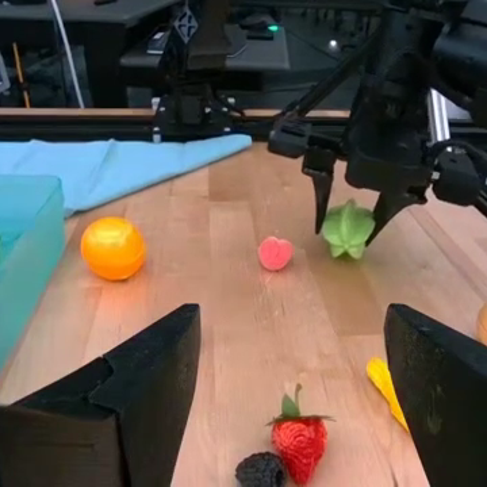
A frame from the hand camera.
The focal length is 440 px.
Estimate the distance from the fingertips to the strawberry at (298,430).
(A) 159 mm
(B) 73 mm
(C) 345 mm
(A)
